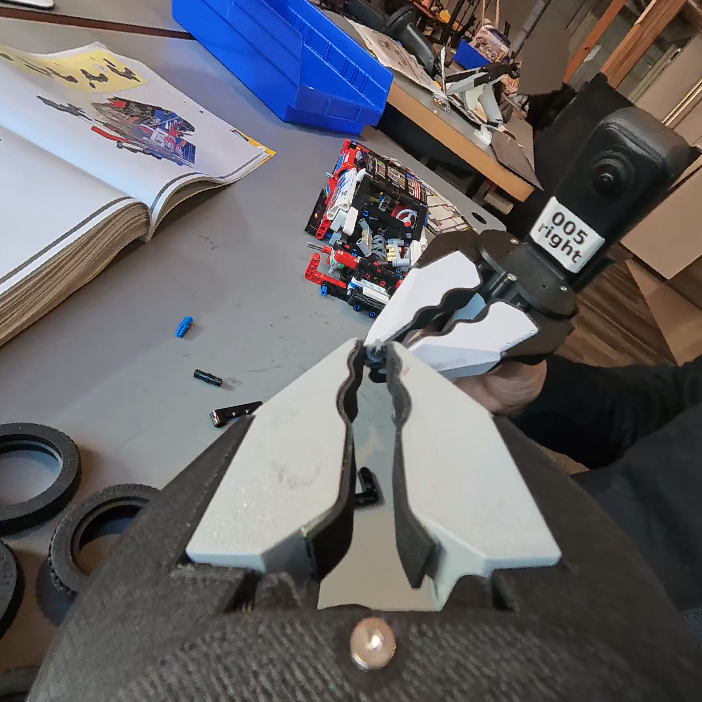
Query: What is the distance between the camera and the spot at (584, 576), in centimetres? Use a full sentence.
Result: The depth of the spot at (584, 576) is 5.6 cm.
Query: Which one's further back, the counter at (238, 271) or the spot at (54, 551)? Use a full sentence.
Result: In this photo, of the counter at (238, 271) and the spot at (54, 551), the more distant one is the counter at (238, 271).
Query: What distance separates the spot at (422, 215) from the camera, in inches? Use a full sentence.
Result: The spot at (422, 215) appears at a camera distance of 16.0 in.
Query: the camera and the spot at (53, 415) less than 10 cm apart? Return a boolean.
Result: False
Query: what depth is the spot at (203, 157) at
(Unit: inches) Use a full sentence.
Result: The spot at (203, 157) appears at a camera distance of 15.7 in.
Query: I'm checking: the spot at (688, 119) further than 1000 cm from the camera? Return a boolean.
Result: False
